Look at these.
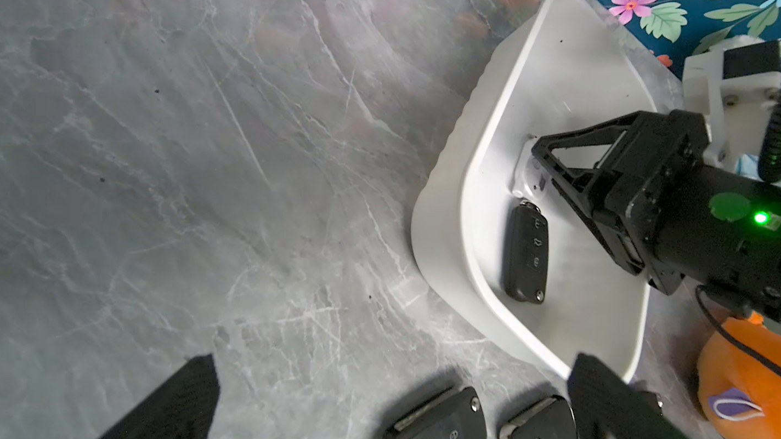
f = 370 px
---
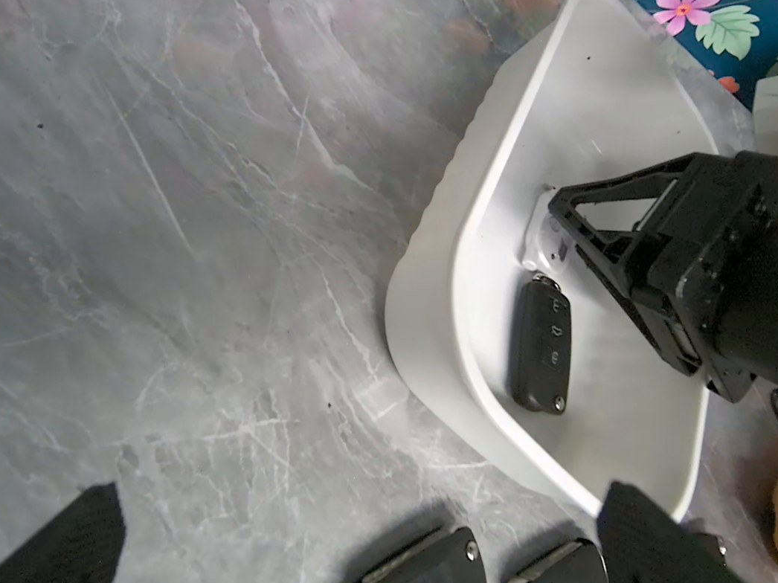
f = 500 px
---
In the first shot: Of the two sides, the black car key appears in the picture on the right.
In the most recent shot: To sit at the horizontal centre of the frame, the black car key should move left.
